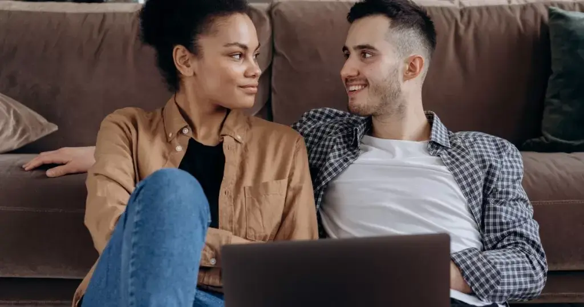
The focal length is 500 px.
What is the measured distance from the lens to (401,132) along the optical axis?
1208mm

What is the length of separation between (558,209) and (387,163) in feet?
1.47

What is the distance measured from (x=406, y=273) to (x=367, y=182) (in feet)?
1.55

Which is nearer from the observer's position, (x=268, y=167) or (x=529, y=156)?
(x=268, y=167)

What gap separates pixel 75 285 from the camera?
4.24 ft

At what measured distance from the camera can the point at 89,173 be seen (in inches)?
38.9

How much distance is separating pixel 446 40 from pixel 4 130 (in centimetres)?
134

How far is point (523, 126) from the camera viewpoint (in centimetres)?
156

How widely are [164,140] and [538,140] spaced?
43.1 inches

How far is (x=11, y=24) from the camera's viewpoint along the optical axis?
158 centimetres

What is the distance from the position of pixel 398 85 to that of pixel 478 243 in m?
0.40

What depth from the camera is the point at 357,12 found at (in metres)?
1.23

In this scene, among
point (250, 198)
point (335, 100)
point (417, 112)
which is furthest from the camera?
point (335, 100)

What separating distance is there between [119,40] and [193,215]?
1.03 meters

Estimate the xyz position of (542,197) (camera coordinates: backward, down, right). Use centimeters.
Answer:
(-122, 11, 61)

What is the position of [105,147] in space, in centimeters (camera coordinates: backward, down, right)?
(-101, -1, -38)

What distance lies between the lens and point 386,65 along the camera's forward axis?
1163 mm

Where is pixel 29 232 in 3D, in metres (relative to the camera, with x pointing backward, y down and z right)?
(-1.20, 0.19, -0.63)

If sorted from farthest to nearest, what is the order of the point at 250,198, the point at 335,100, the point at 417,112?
the point at 335,100 → the point at 417,112 → the point at 250,198

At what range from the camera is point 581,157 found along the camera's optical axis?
1.37 meters

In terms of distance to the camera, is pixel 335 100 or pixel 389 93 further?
pixel 335 100

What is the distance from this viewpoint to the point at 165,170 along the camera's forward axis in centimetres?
74
